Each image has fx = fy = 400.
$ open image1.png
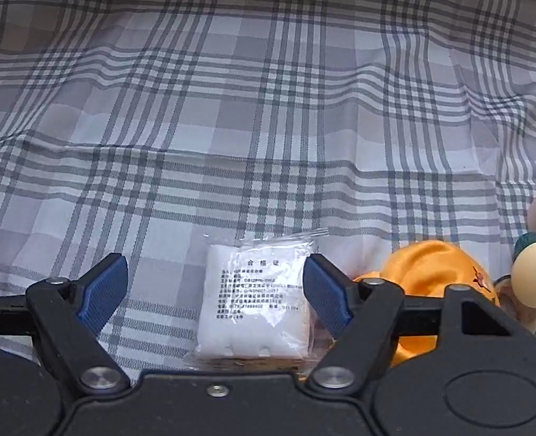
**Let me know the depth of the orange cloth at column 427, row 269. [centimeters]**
18.1 cm

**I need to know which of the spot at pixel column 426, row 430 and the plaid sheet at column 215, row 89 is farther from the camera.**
The plaid sheet at column 215, row 89

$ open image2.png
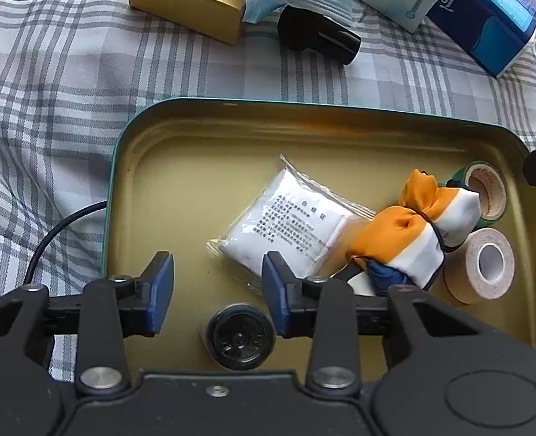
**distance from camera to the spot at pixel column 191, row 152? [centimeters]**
23.3 cm

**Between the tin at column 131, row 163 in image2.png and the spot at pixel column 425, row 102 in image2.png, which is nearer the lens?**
The tin at column 131, row 163 in image2.png

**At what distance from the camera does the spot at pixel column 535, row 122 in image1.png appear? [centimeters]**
28.9 cm

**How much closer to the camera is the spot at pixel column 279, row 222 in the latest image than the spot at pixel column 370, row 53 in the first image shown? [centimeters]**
8.9 cm

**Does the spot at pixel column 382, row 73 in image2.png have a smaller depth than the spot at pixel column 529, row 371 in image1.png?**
Nope

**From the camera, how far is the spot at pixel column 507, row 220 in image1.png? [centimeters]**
24.5 cm

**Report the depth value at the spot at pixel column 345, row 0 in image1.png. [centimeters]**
30.7 cm

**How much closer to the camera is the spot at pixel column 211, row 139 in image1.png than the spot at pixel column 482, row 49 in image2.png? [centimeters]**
4.2 cm

